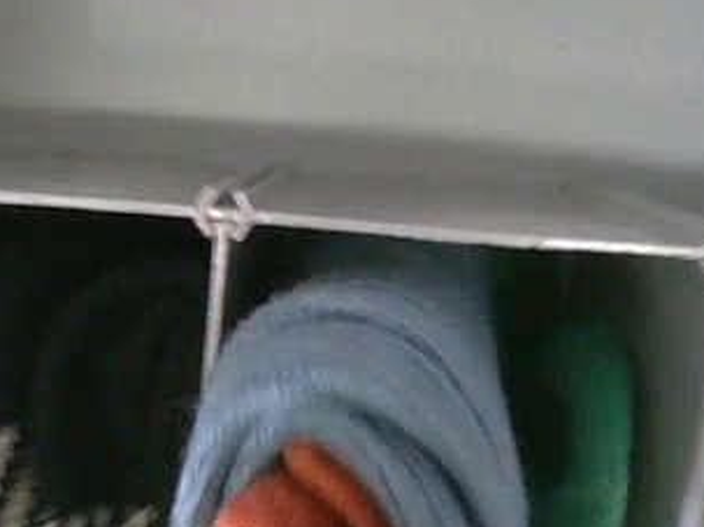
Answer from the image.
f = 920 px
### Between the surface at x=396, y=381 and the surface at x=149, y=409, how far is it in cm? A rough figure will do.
4

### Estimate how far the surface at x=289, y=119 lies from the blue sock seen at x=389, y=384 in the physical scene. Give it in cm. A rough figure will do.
10

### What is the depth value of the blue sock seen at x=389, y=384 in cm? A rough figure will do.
9

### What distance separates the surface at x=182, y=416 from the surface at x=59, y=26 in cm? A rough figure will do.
10

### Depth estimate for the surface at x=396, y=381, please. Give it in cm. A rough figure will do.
10

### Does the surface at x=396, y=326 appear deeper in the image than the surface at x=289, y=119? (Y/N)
N

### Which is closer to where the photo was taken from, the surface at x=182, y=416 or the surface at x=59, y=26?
surface at x=182, y=416

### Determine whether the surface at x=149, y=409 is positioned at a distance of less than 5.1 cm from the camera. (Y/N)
N

